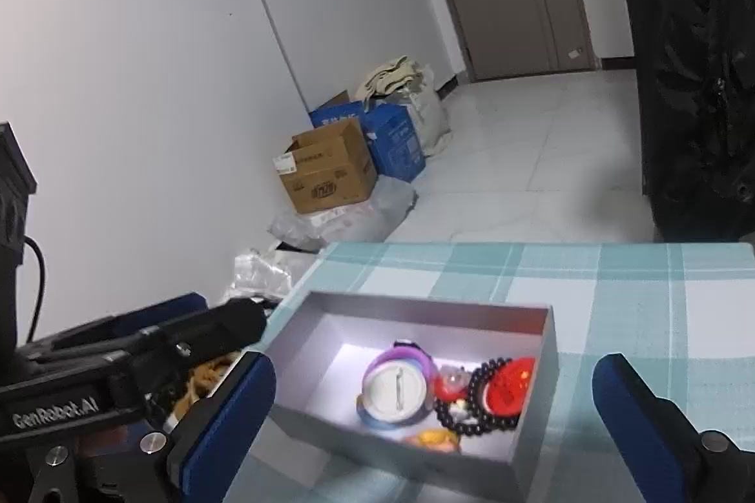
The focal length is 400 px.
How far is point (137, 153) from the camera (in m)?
0.827
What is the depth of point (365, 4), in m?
1.641
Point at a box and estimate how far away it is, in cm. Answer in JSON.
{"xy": [327, 168], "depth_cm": 117.6}
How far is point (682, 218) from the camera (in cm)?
43.1
